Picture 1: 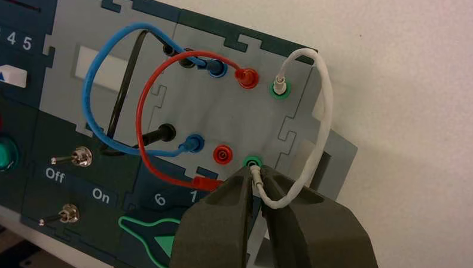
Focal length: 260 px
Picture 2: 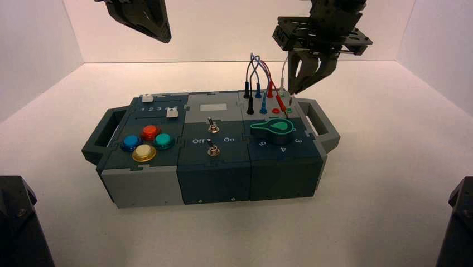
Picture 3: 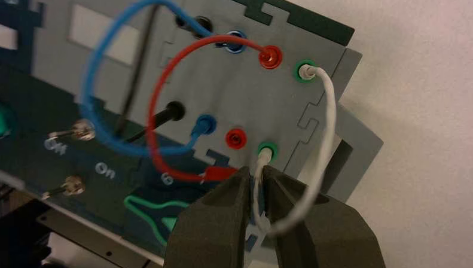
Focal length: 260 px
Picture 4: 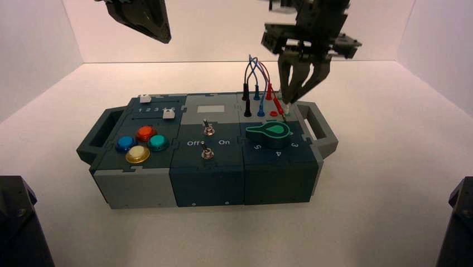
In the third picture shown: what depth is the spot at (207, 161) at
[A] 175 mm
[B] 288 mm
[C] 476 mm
A
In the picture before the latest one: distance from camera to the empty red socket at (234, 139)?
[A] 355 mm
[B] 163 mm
B
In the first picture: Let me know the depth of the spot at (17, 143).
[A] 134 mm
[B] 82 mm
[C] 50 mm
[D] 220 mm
D
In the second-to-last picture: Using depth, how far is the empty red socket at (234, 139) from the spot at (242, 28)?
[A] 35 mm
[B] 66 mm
B
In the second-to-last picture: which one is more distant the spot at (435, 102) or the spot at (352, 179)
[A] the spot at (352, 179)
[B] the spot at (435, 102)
B
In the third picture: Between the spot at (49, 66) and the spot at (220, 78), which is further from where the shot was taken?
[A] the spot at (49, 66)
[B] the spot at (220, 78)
A
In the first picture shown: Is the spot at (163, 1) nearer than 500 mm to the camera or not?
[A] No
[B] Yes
B
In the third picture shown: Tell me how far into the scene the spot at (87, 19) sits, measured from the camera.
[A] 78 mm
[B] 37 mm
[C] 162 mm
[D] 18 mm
C
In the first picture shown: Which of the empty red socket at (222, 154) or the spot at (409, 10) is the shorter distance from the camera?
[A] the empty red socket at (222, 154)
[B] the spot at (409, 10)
A
